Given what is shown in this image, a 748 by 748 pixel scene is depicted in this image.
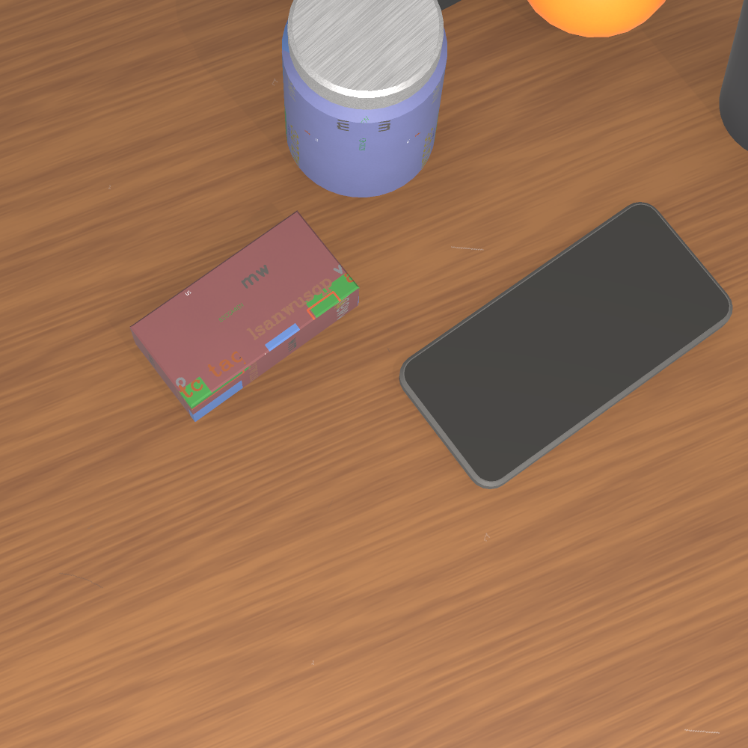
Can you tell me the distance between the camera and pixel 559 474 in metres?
0.76

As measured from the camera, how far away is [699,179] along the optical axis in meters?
0.80

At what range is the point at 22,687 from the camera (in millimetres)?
721

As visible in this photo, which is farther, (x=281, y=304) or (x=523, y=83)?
(x=523, y=83)

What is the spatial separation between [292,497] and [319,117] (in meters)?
0.17

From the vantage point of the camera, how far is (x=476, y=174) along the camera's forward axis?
0.80 m

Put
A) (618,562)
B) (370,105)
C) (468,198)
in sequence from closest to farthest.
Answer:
1. (370,105)
2. (618,562)
3. (468,198)

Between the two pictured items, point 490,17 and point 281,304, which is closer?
point 281,304

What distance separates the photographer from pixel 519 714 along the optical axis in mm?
724

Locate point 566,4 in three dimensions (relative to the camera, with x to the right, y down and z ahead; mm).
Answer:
(88, -169, 772)

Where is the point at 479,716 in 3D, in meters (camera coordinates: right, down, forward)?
(0.045, 0.147, 0.723)

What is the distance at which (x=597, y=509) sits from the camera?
75.1cm

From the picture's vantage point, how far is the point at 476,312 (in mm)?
768

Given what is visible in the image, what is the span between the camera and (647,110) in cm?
80.8

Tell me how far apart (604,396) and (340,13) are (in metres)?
0.21

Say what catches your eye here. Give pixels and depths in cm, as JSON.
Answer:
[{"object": "phone", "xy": [564, 344], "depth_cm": 76.4}, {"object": "jar", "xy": [363, 90], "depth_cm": 69.0}]

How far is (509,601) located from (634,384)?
0.11 m

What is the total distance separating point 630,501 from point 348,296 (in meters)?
0.15
